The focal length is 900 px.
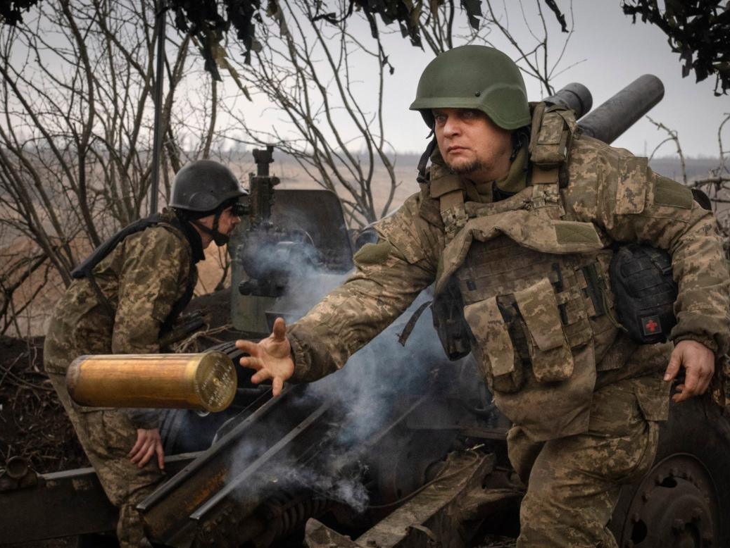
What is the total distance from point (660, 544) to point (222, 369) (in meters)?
2.03

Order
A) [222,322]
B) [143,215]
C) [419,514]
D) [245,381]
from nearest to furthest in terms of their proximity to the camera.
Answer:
[419,514], [245,381], [222,322], [143,215]

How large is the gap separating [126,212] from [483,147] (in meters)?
6.40

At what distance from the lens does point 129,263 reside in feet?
15.0

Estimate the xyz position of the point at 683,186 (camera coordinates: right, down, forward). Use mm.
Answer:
(1065, -293, 3016)

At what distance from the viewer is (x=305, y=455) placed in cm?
394

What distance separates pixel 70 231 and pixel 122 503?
5227mm

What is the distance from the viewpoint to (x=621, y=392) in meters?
3.11

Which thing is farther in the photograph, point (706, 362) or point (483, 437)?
point (483, 437)

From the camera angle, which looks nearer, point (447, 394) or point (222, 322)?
point (447, 394)

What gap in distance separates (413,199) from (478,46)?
60 cm

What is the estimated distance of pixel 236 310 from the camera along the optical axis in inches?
226

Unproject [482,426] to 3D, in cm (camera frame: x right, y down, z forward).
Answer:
(54, 70, 413)

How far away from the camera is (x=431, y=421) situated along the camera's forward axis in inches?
163

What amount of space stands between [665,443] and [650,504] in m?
0.25

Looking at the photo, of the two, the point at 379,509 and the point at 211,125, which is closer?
the point at 379,509

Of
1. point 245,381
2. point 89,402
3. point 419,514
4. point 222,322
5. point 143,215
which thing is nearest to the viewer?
point 89,402

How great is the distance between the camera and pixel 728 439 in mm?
3901

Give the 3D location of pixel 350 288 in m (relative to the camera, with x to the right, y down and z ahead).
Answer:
(-0.05, 0.05, 3.21)

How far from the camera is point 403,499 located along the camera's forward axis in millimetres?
3816

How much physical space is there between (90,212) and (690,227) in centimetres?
640

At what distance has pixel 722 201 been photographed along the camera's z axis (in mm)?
6913

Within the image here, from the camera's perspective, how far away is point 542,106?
10.5 feet
